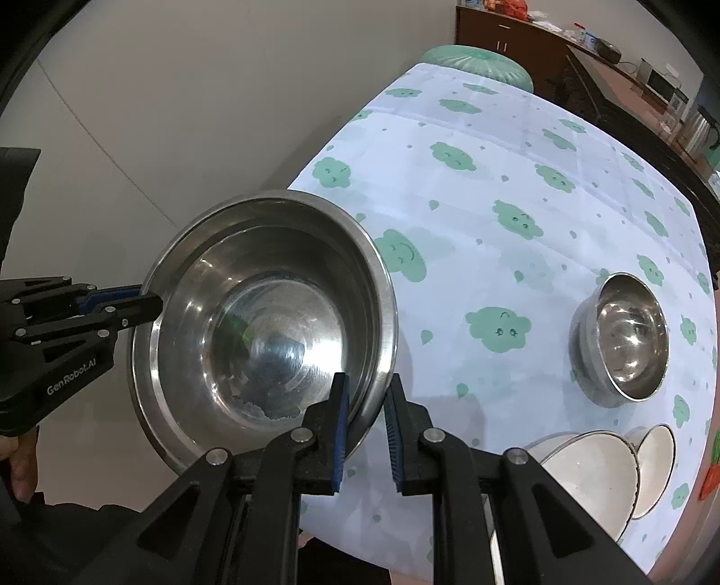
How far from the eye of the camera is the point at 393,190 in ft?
1.009

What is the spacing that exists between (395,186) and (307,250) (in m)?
0.192

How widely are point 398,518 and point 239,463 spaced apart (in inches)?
7.80

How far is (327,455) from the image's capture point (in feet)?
0.235

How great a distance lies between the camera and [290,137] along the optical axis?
0.615 m

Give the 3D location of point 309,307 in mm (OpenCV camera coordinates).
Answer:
(-36, -2, 188)

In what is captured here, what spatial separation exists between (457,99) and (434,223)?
0.313 m

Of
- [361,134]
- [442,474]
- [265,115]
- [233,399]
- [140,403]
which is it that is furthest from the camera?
[265,115]

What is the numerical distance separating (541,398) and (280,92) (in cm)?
76.3

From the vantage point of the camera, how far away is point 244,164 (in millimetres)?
522

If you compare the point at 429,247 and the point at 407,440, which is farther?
the point at 429,247

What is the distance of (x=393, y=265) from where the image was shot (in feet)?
0.908

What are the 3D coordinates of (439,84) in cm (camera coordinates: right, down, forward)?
(15.3, -44.7, 39.6)

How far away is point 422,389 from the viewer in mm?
234

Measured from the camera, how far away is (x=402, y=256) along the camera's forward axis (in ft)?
0.914

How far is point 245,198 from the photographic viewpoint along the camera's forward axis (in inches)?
6.08

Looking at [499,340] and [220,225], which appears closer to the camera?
[220,225]

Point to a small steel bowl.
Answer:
(623, 335)
